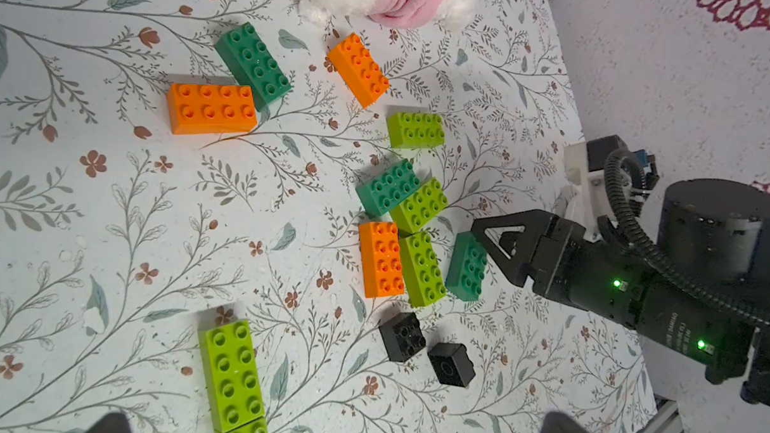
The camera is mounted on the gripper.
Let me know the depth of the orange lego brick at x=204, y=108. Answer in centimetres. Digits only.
32.3
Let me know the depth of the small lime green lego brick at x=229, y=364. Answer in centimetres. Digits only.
29.5
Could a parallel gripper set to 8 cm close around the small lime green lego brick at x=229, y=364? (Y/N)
Y
